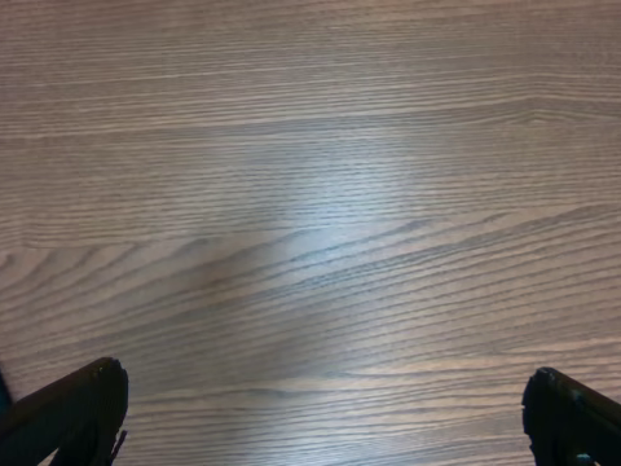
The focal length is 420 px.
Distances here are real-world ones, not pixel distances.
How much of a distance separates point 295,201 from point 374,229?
7.1 cm

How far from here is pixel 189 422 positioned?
13.19 inches

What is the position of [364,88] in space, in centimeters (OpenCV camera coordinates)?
(4.7, -12.4, 36.1)

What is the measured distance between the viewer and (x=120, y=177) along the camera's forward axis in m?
0.342

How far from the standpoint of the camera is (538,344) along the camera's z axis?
14.16 inches

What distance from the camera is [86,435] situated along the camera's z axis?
8.3 centimetres

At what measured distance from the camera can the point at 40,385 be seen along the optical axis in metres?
0.329

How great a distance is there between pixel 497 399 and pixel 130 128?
0.383m

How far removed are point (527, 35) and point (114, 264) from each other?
0.411 m

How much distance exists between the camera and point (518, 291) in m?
0.361

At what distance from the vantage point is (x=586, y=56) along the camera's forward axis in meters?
0.378

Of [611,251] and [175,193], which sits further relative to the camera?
[611,251]

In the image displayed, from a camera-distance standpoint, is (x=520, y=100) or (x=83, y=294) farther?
(x=520, y=100)

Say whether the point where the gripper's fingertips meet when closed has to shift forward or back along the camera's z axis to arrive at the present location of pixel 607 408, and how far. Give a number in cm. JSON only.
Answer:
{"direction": "back", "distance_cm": 2.6}

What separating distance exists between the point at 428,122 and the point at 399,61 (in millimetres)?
59

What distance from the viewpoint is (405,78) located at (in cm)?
36.4

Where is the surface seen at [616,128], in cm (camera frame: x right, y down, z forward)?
(28.6, -9.7, 37.7)

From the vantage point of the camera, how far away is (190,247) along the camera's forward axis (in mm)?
343

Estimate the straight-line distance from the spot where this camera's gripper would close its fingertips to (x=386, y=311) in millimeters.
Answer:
266

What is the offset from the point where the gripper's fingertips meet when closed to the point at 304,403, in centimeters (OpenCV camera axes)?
(-0.8, 10.5, 24.7)

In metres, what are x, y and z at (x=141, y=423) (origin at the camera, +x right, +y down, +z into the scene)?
(-0.132, 0.149, 0.332)

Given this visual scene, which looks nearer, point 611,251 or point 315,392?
point 315,392

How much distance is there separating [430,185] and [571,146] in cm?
14.0

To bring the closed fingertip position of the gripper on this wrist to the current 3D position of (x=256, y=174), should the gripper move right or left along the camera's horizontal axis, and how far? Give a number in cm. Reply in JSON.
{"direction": "left", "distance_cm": 4.7}

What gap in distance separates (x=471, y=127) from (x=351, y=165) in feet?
0.375
